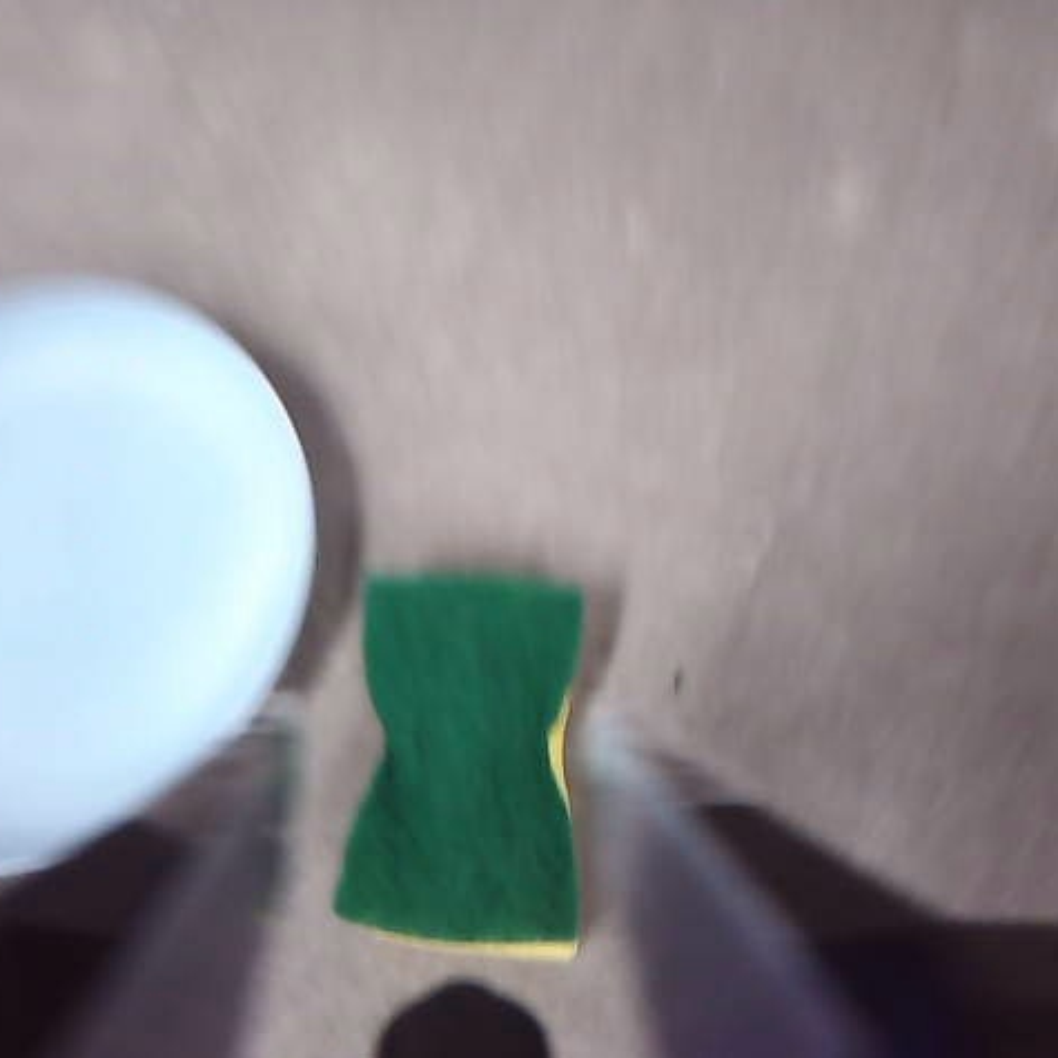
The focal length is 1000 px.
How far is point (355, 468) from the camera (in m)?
0.35
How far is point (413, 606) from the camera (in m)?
0.29
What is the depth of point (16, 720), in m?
0.33
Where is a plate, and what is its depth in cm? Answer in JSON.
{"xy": [18, 569], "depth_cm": 34.9}
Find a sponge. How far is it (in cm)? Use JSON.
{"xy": [462, 780], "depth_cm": 27.6}
